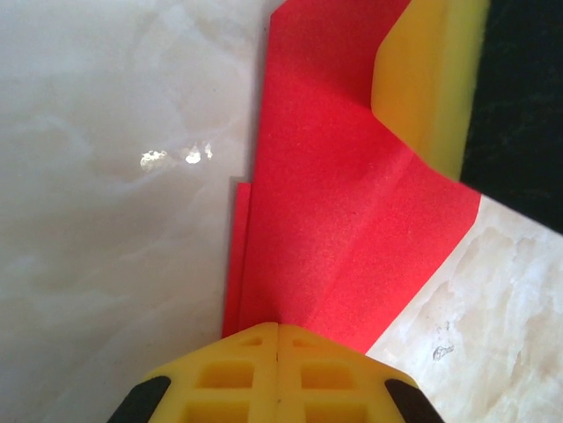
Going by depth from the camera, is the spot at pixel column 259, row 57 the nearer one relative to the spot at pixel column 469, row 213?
yes
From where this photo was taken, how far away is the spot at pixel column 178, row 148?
0.075 metres
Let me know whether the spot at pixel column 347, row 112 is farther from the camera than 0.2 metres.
no
